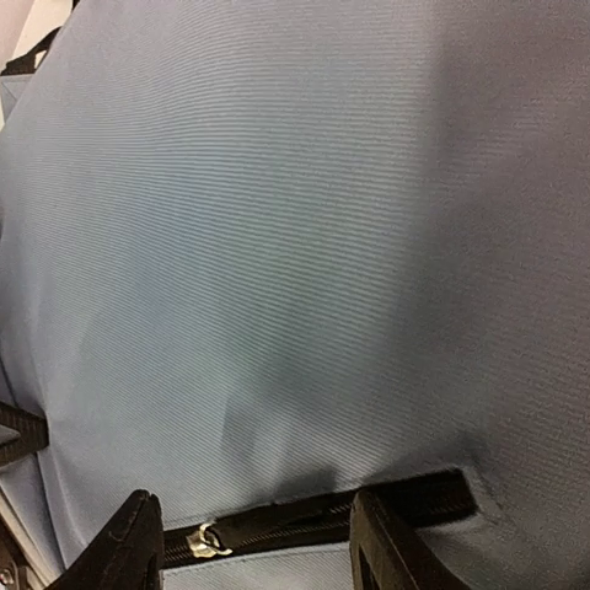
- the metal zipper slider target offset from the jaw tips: 22mm left, 47mm down and 15mm forward
